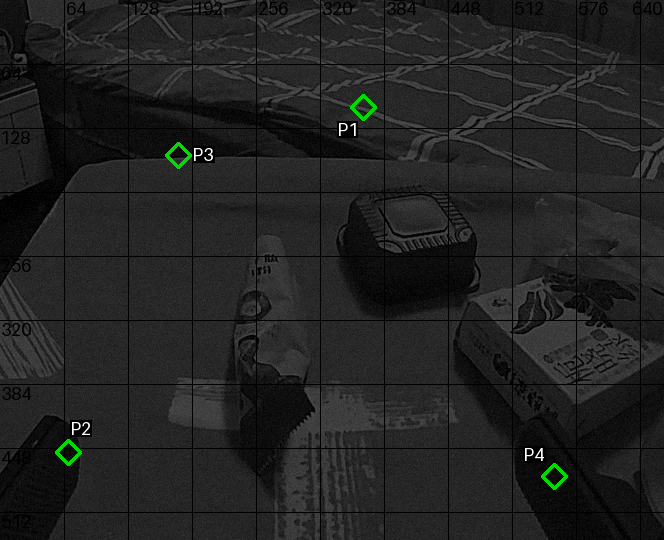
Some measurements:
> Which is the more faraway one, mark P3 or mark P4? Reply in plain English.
Mark P3 lies farther out.
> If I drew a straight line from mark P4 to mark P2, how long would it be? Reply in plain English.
I get 9.8 centimetres.
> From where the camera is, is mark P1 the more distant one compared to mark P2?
yes
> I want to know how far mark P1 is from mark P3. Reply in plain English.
I get 45.1 centimetres.
